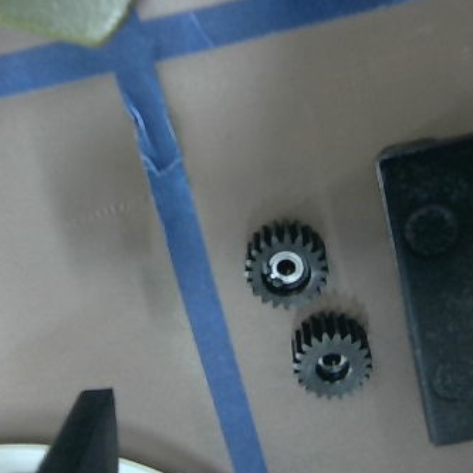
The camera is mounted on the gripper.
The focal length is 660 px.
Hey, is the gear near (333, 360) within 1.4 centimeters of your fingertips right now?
No.
